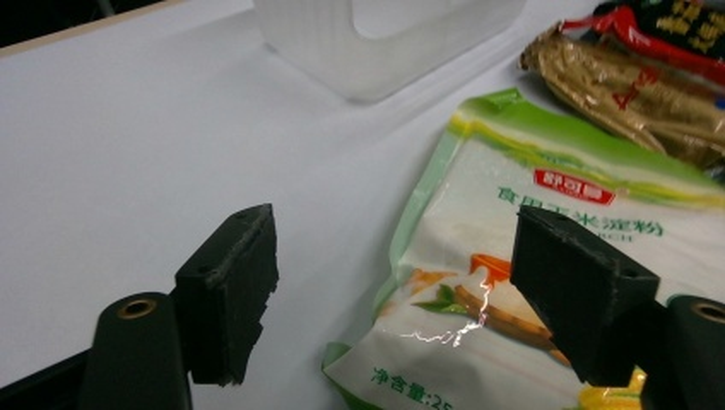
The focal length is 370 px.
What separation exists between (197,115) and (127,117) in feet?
0.152

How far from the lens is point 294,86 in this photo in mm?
274

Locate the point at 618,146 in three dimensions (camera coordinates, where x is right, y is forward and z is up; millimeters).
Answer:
(155, 223, 36)

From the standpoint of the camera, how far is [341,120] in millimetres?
253

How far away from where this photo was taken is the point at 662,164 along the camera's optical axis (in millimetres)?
214

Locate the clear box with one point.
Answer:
[385, 40]

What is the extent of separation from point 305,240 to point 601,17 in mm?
305

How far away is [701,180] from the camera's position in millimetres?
206

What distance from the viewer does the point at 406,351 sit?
0.414ft

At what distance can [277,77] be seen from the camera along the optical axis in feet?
0.921

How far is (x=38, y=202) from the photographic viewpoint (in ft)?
0.668

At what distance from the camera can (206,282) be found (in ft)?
0.217

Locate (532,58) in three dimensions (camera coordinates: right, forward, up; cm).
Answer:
(12.8, 27.7, 11.0)

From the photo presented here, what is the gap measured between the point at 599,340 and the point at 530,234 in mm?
29

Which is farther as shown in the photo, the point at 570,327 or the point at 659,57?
the point at 659,57

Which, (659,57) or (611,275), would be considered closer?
(611,275)

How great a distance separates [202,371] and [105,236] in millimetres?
159

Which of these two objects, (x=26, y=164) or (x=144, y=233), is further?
(x=26, y=164)
